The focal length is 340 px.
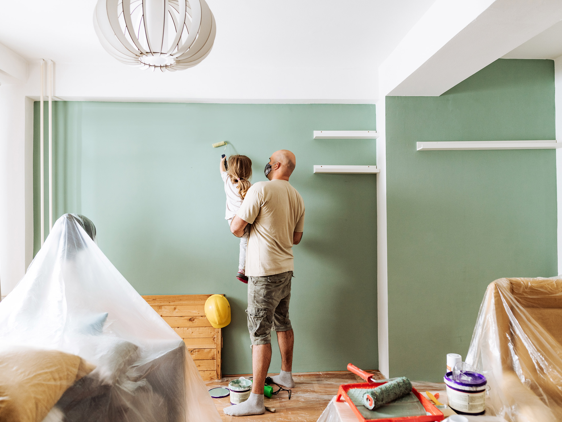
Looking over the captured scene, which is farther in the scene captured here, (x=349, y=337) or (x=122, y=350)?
(x=349, y=337)

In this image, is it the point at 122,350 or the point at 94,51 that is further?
the point at 94,51

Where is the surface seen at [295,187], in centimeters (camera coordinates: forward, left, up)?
(271, -11, 19)

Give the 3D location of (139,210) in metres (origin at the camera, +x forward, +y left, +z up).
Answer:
(2.68, 1.11, 0.01)

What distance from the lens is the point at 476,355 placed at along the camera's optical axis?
1.37 metres

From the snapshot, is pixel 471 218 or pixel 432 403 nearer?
pixel 432 403

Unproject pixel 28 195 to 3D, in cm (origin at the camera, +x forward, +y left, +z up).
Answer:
(261, 192, 11)

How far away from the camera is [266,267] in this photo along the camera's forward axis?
2134mm

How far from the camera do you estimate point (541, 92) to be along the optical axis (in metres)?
2.60

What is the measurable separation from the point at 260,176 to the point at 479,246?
1.77 m

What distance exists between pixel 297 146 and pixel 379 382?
6.17ft

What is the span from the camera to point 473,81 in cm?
259

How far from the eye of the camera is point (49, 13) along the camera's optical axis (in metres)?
1.98

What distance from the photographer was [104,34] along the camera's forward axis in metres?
1.11

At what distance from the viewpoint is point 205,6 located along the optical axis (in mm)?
1151

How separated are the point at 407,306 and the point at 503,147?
1385 mm

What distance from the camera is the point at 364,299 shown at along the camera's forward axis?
2.73m

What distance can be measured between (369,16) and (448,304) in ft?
6.81

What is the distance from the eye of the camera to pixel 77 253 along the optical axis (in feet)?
4.51

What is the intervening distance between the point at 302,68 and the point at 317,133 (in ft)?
1.70

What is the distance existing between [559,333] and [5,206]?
11.3 feet
